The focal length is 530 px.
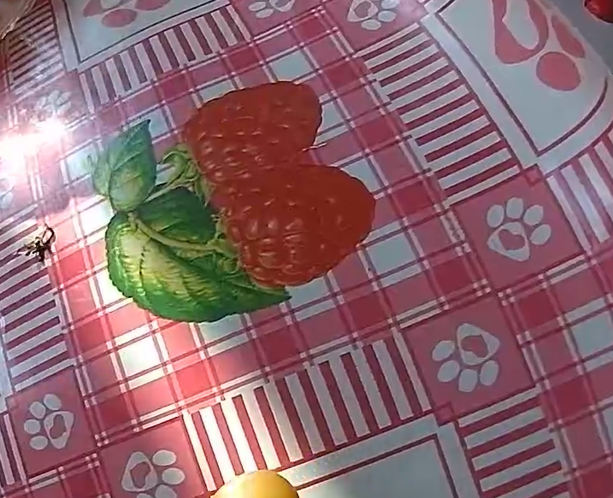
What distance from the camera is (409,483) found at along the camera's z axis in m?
0.127

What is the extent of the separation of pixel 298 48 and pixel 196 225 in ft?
0.244

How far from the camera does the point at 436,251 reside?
0.479 feet

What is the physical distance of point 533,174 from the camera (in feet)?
0.461

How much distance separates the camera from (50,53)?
0.199 metres

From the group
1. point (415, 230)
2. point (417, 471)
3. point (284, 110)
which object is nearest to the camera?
point (417, 471)

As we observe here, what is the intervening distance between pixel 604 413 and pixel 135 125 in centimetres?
17.2

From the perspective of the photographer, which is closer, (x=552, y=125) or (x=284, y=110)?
(x=552, y=125)

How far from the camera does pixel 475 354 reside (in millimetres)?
135

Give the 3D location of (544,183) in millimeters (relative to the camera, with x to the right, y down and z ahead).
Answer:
(67, -22, 139)

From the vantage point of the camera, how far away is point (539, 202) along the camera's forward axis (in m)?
0.139

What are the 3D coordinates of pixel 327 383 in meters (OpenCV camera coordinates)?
(0.006, 0.036, 0.139)

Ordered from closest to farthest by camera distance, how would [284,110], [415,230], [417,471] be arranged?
[417,471] < [415,230] < [284,110]

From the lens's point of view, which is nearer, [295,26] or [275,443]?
[275,443]

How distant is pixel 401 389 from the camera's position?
0.447ft

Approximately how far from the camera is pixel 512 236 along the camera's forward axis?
0.141 m

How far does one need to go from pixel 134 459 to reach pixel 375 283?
0.085 metres

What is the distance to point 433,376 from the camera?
0.446 ft

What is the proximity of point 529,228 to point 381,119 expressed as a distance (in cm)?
5.6

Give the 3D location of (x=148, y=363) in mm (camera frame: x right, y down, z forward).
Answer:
(-46, 32, 146)

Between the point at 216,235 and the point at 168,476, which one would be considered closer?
the point at 168,476

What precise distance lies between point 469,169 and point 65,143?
0.453 ft

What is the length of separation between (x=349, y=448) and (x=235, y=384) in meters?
0.036
